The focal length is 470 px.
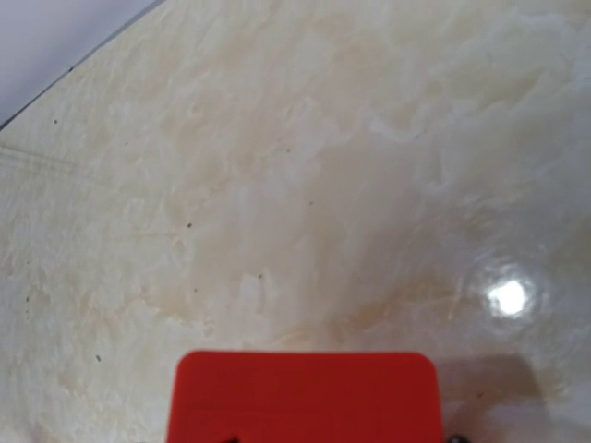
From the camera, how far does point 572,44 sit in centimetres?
12.9

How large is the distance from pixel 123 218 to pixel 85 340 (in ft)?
0.295

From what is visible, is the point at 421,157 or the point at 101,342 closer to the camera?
the point at 421,157

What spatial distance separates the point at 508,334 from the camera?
5.08 inches

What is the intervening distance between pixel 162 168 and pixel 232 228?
0.256 ft

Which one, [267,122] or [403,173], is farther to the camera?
[267,122]

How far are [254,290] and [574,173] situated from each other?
0.434 feet

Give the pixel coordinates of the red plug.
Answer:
[300, 396]

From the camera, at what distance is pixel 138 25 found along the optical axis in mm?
342

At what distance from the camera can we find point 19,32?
416mm

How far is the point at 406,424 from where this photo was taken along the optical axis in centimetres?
7.4

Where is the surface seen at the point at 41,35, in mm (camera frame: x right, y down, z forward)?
(-252, -188, 423)

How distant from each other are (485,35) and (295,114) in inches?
3.41

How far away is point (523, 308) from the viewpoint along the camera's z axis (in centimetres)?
12.8

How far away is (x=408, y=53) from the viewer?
0.170 meters

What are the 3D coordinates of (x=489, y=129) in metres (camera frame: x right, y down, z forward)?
(0.064, -0.030, 0.144)

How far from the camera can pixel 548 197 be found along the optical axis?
12.8 centimetres

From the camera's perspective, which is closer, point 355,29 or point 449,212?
point 449,212
